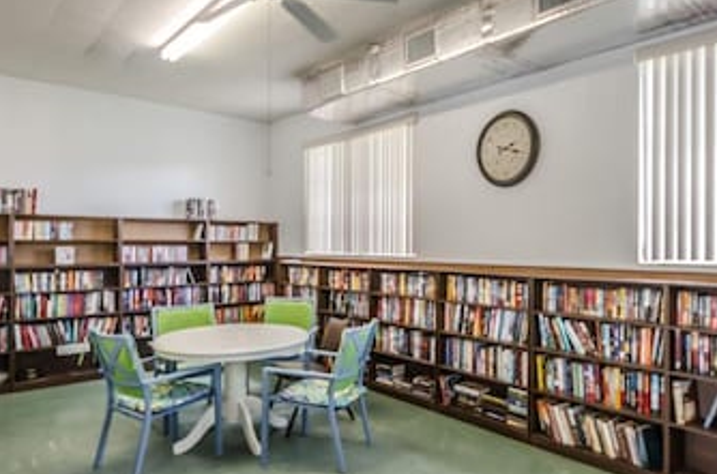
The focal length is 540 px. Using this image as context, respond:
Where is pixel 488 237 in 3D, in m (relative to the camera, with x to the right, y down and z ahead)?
(1.09, 0.01, 4.35)

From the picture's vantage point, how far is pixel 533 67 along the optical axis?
392cm

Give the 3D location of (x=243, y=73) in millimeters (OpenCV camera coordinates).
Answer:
(-986, -1447, 5314)

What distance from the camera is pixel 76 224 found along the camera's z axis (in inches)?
233

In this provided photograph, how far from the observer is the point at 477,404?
3.97m

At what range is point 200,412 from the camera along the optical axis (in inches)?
175

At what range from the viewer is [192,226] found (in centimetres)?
659

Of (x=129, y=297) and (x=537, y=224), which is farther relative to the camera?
(x=129, y=297)

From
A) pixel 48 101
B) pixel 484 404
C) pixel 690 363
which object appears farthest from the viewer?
pixel 48 101

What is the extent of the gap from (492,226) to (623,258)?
45.5 inches

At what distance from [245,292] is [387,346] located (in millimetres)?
2431

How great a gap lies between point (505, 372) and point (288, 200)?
3849 mm

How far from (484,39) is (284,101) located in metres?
3.33

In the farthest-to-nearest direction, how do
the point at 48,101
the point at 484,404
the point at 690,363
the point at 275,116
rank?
the point at 275,116, the point at 48,101, the point at 484,404, the point at 690,363

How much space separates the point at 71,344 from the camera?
5.63m

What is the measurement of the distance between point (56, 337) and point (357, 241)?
3017 millimetres

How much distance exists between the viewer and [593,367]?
326cm

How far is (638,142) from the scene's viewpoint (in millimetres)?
3326

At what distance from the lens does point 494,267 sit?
406 centimetres

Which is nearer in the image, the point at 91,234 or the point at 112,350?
the point at 112,350

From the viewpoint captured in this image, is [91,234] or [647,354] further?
[91,234]

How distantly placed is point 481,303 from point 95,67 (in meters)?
4.06

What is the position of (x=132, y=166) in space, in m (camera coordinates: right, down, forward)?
(-2.38, -0.72, 6.38)
